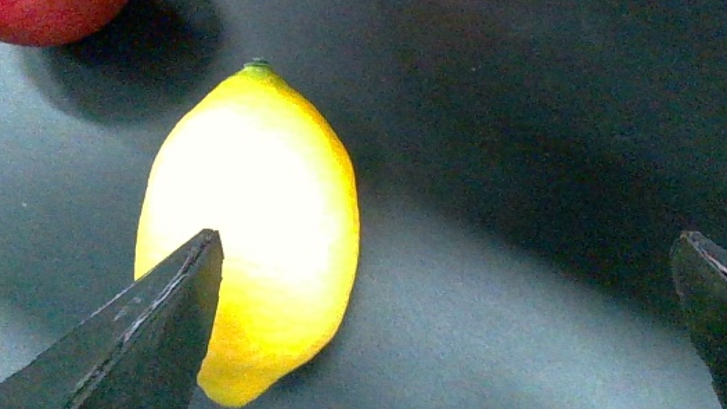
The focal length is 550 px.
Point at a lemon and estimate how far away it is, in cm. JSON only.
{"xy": [254, 168], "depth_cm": 13.8}
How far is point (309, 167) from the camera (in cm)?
14.5
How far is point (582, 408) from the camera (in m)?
0.164
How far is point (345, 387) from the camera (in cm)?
17.0
